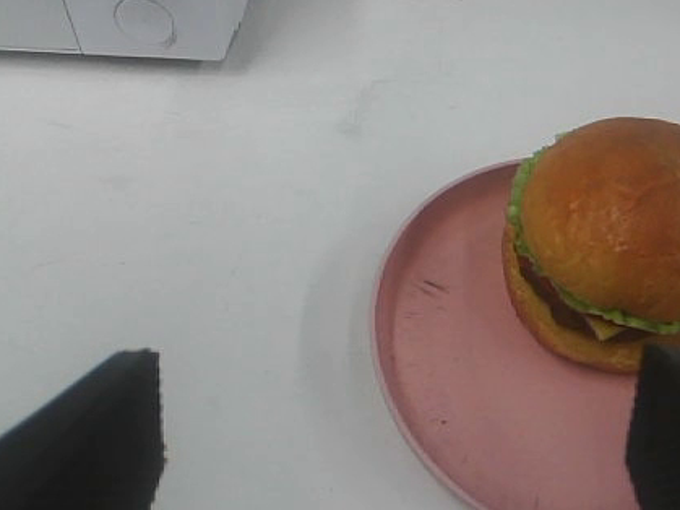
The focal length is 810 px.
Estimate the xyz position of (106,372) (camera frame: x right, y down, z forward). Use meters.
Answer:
(-0.030, 0.015, 0.110)

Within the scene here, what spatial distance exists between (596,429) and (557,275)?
8.2cm

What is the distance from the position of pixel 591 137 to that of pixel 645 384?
23.8cm

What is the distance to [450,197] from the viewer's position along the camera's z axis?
0.431 metres

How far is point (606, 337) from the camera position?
35.8 cm

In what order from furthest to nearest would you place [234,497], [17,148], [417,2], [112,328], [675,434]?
[417,2], [17,148], [112,328], [234,497], [675,434]

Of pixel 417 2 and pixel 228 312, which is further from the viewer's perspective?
pixel 417 2

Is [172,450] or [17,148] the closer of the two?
[172,450]

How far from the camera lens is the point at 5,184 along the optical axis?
472mm

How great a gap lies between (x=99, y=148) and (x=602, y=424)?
317 mm

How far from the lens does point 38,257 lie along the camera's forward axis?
1.443 ft

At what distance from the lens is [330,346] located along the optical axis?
1.310 ft

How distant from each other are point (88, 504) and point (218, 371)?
29.9 cm

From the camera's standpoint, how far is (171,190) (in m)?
0.463

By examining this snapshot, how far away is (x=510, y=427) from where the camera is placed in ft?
1.203

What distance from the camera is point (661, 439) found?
0.109 metres

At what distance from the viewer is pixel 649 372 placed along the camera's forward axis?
0.371ft

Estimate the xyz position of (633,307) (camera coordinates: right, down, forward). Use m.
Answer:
(0.118, 0.021, 0.321)

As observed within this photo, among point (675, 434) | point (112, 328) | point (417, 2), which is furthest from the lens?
point (417, 2)

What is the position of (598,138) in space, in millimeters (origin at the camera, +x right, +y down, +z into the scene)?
(108, -48, 331)

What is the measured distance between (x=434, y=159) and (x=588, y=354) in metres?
0.152

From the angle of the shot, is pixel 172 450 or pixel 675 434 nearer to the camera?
pixel 675 434

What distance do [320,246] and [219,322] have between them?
67 millimetres
